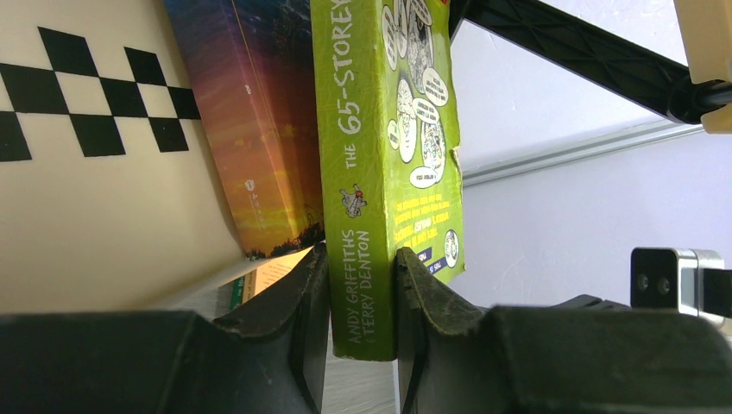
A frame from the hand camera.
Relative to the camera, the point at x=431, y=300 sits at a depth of 8.8 centimeters.
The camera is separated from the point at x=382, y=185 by 11.9 centimeters.
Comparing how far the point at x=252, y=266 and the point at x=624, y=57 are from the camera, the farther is the point at x=624, y=57.
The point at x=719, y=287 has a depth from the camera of 18.4 centimeters.
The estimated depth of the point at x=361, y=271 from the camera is 12.3 centimeters.
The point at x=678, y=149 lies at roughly 64.0 centimeters from the camera.
